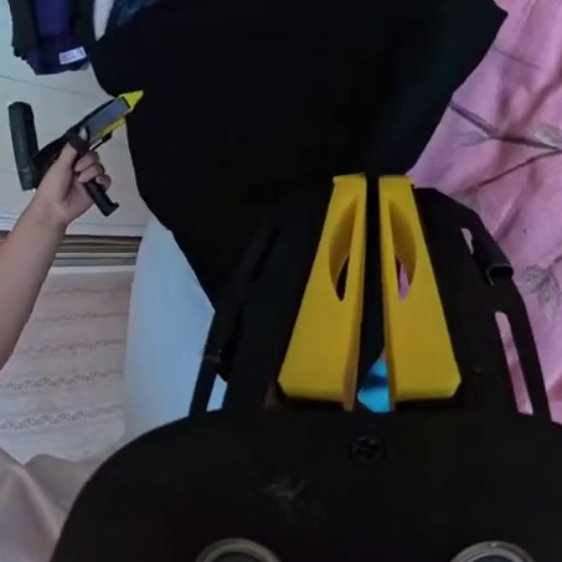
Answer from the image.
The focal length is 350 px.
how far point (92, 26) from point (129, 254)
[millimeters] around 1152 mm
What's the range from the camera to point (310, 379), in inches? around 2.7 in
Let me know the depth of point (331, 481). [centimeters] around 5.1 cm
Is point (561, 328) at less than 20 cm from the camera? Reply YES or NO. YES
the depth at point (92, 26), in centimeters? around 39.9 cm
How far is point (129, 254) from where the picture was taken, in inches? around 57.8 in
